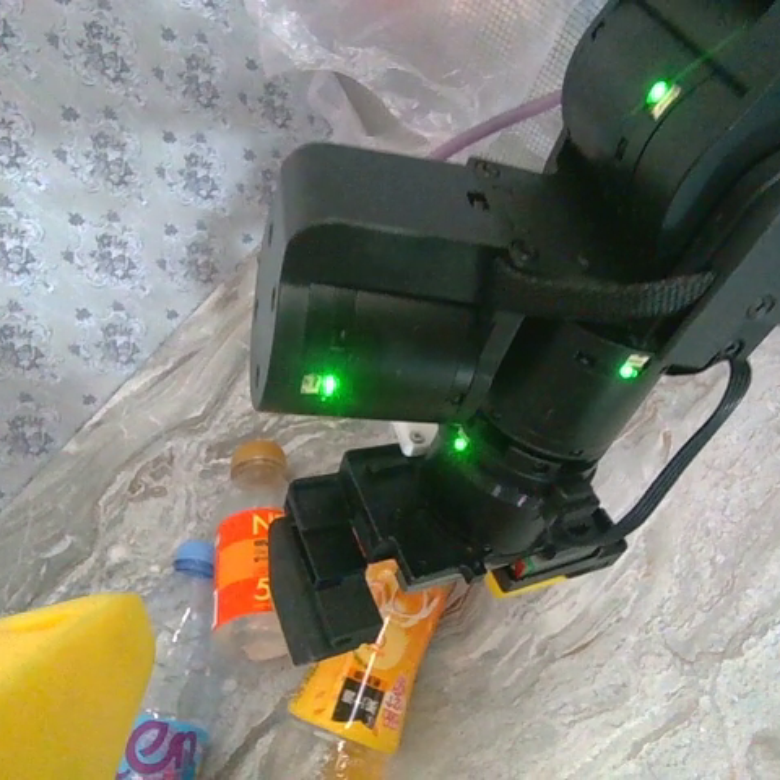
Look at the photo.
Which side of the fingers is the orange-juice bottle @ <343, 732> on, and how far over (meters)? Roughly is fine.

Compared with the fingertips, the orange-juice bottle @ <343, 732> sits off to the side by 0.06 m left.

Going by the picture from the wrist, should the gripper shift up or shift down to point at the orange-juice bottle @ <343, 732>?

In the camera picture, the vertical way to aim at the orange-juice bottle @ <343, 732> is down.

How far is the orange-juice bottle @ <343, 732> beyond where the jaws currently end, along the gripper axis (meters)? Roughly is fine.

Along where the gripper points, the separation between its tips and the orange-juice bottle @ <343, 732> is 0.14 m.

